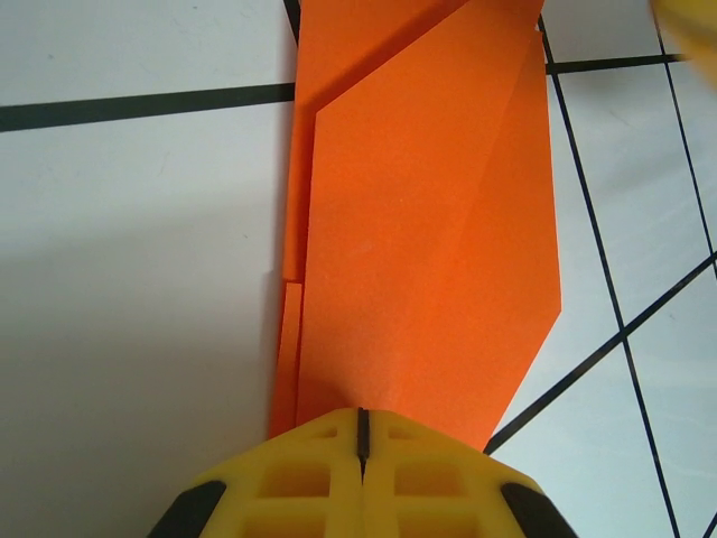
pointing line of jaws within 1.6 cm of the paper at <426, 247>
Yes or no? no
